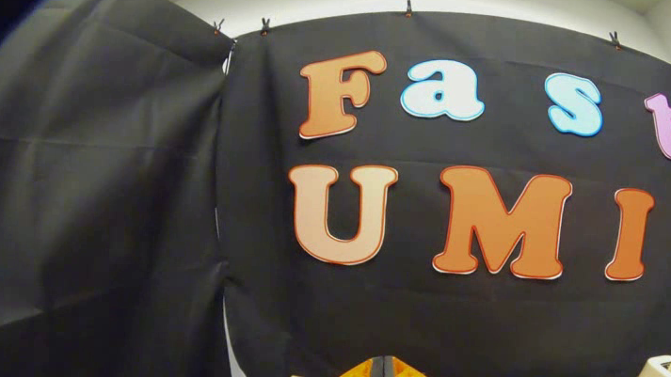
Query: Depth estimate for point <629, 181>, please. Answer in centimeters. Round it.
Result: 54 centimeters
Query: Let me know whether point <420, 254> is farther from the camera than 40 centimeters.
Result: Yes
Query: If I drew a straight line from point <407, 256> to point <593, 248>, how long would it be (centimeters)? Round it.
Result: 52 centimeters
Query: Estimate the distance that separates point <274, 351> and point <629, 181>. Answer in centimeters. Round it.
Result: 130 centimeters
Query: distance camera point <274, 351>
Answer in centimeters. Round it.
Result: 89 centimeters
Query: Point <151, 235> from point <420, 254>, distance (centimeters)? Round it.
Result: 74 centimeters
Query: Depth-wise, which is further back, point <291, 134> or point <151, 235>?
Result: Point <291, 134>
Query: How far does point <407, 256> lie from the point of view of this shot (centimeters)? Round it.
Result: 74 centimeters
